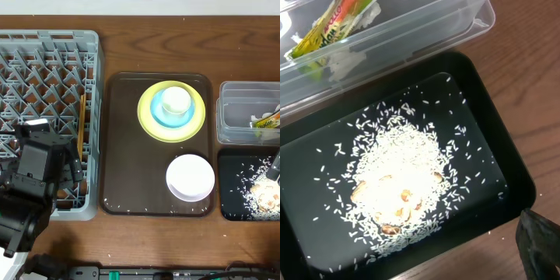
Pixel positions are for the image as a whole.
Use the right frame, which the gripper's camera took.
Operator: right of the claw: the black tray at pixel (508, 151)?
Robot: Yes
Operator: How far forward of the tool tip is the black tray at pixel (508, 151), along the tool axis, in inches? No need to be exact.
Robot: 7in
